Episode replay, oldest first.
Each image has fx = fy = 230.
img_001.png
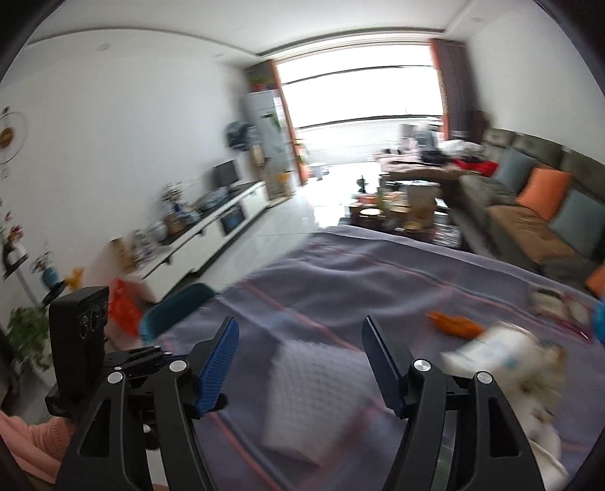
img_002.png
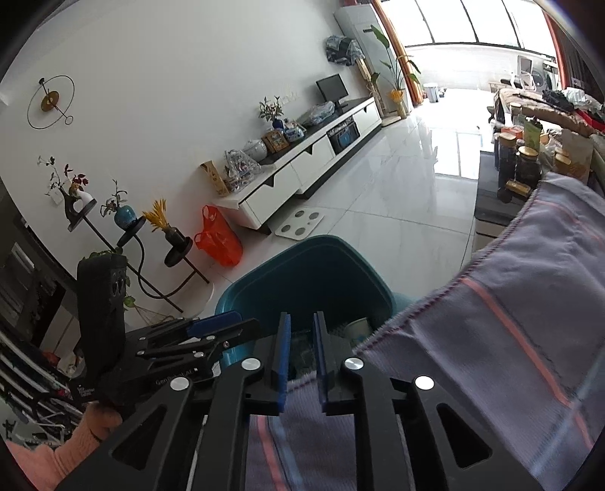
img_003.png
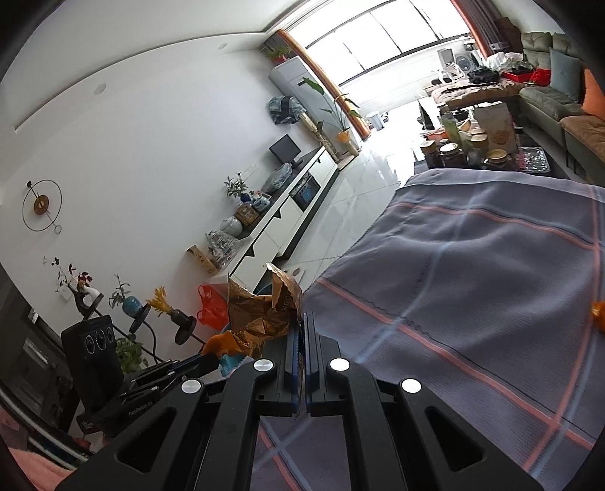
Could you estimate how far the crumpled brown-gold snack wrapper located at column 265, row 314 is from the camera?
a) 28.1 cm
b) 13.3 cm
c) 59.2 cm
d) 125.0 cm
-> b)
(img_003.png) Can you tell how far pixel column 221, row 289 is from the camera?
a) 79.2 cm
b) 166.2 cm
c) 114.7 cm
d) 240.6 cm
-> b)
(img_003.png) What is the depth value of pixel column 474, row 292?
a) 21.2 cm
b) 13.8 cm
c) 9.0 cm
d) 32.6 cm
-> b)
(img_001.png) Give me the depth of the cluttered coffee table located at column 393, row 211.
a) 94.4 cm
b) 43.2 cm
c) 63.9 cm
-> a)
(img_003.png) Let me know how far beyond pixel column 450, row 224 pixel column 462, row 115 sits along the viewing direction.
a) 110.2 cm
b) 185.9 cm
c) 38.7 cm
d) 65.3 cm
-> d)
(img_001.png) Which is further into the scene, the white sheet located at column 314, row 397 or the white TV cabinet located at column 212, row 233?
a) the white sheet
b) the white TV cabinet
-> b)
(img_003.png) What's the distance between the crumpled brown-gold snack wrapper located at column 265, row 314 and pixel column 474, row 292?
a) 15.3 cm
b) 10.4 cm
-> a)
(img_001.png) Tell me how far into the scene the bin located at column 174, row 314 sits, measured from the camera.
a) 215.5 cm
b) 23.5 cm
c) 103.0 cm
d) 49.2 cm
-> d)
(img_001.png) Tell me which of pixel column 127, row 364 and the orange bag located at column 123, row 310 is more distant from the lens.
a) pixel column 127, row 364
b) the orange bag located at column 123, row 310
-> b)
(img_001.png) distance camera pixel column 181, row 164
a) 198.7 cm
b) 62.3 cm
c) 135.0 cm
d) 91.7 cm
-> a)
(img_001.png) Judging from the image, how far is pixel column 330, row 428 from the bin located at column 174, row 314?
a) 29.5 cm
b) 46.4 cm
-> b)
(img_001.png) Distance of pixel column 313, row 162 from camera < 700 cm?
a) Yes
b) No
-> a)
